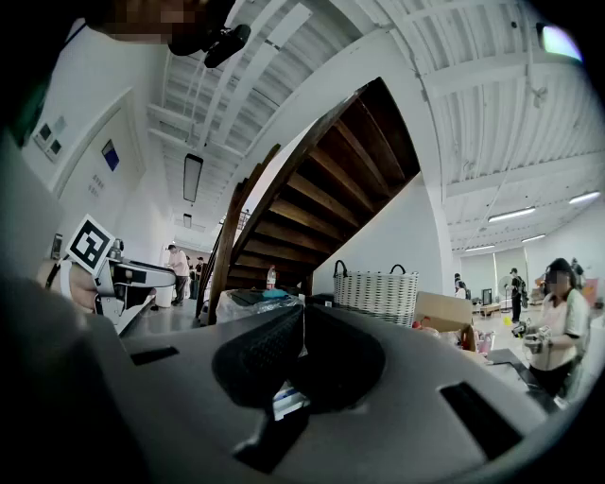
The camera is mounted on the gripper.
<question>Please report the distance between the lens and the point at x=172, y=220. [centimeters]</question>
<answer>Approximately 361.6 centimeters.</answer>
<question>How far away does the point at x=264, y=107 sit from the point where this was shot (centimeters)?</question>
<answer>Approximately 102.6 centimeters.</answer>
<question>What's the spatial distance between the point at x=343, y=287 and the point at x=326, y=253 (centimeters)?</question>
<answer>Approximately 154.3 centimeters.</answer>
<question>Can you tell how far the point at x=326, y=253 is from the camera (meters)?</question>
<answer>Approximately 2.093 meters.</answer>
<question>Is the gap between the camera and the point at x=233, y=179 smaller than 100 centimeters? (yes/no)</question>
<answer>No.</answer>
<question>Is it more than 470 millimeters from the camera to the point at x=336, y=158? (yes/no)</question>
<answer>Yes.</answer>
